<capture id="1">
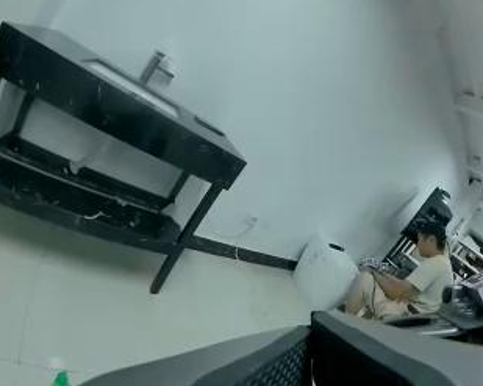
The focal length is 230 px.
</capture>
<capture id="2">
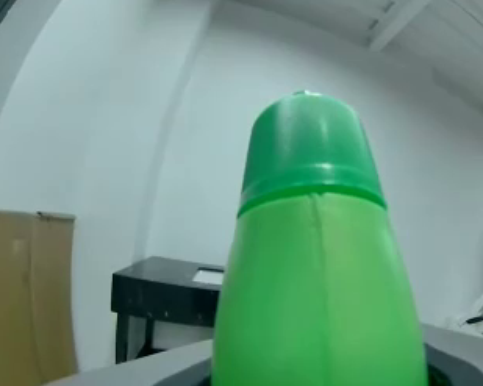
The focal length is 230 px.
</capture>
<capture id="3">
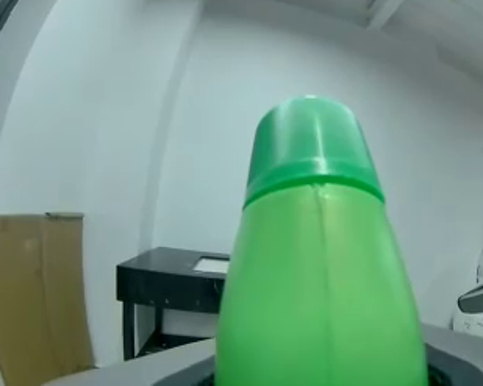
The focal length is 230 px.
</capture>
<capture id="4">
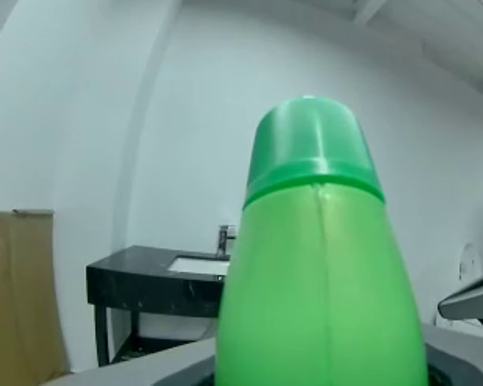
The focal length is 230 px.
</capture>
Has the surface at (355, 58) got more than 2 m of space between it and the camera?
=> No
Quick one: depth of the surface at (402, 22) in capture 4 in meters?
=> 1.43 m
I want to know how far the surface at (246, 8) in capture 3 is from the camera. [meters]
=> 1.50 m
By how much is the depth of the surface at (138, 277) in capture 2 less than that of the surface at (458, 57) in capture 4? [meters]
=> 0.63 m
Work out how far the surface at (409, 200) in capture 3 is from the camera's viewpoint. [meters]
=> 1.38 m
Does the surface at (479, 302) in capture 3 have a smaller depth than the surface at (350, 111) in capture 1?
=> Yes
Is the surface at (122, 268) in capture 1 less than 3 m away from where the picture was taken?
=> Yes
